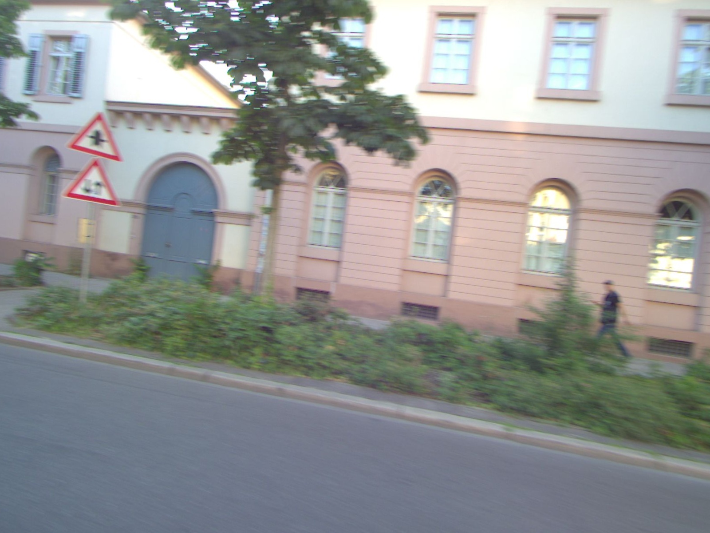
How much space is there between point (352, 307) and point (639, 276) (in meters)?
7.36

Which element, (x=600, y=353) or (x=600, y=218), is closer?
(x=600, y=353)

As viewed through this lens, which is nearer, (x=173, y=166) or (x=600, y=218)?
(x=600, y=218)

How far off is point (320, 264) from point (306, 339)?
6.57m

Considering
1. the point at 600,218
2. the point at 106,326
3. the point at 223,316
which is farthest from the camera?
the point at 600,218

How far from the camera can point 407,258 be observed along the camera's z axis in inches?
483

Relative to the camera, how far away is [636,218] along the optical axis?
10.8 metres

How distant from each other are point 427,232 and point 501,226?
6.72 ft

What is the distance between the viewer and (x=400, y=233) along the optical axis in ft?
39.7

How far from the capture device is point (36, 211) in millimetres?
15107

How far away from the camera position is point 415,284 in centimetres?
1221

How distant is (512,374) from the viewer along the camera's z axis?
6.67m

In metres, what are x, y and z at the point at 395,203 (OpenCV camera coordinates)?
(1.13, -1.68, 12.16)

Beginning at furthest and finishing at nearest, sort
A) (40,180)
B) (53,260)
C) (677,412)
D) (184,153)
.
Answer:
(40,180) → (184,153) → (53,260) → (677,412)

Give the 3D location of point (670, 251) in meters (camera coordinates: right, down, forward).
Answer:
(8.09, -0.38, 11.03)

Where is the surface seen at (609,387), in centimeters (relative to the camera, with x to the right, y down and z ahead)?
(328, 150, 553)

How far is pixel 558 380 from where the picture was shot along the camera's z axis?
19.8 feet

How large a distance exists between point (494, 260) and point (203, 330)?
794cm

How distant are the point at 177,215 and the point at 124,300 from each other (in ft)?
23.6

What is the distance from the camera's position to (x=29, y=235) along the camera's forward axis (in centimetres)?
1505

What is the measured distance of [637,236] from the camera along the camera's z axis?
35.4ft

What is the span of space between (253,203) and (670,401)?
11386 mm

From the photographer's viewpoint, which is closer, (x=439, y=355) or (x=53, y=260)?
(x=439, y=355)
